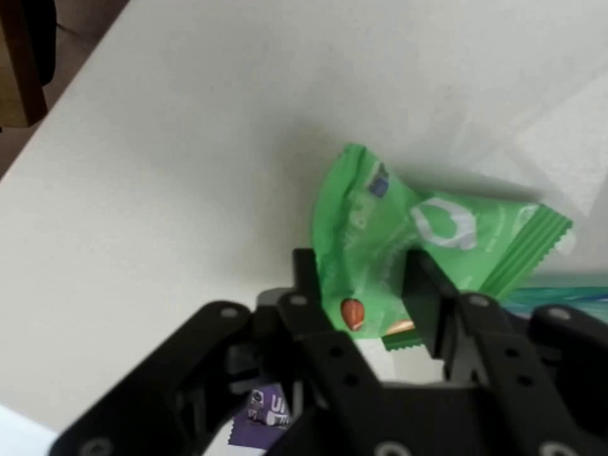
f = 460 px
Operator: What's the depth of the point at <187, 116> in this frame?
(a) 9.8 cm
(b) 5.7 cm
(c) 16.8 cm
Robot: c
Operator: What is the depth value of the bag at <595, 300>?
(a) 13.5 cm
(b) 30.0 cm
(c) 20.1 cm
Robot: c
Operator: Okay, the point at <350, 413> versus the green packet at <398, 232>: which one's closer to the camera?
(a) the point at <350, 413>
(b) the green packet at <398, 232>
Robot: a
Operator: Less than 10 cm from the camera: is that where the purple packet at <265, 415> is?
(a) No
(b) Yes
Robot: a
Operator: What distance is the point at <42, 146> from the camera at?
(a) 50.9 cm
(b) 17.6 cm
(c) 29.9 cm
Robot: b
